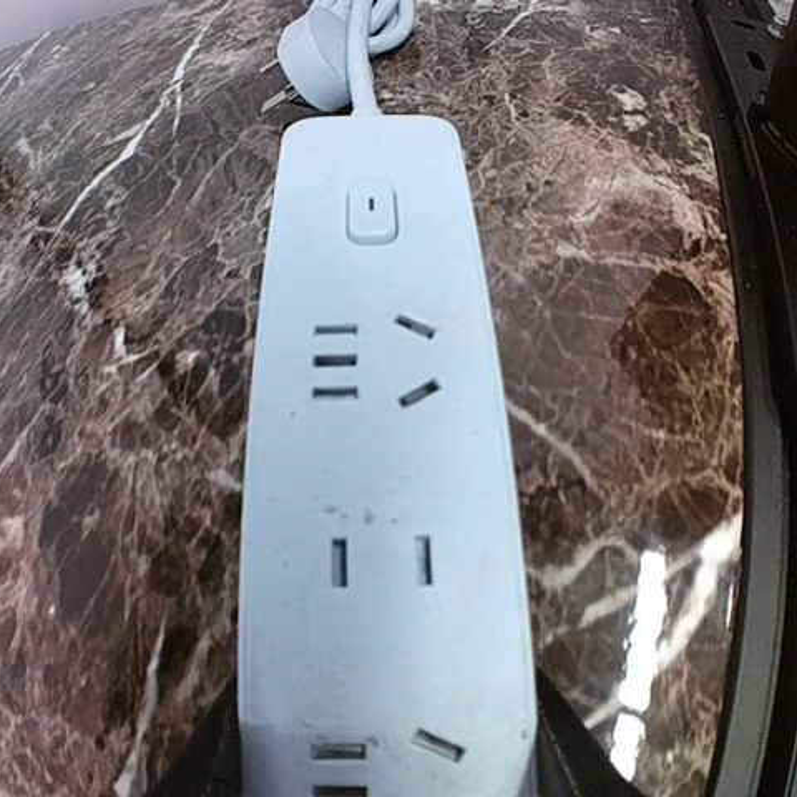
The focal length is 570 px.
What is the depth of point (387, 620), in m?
0.079
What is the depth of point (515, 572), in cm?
8.1
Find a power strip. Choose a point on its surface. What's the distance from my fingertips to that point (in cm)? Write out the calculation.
Where the fingertips would meet: at (398, 702), depth ≈ 9.2 cm
Power strip: at (389, 668), depth ≈ 7.6 cm
Ahead = object depth − fingertip depth = 7.6 − 9.2 = -1.6 cm
Right of the fingertips ≈ -0.2 cm
Down from the fingertips ≈ -1.6 cm
Straight-line distance = √(ahead² + right² + down²) = √((-1.6)² + (-0.2)² + (-1.6)²) = 2.3 cm
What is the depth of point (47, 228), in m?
0.185
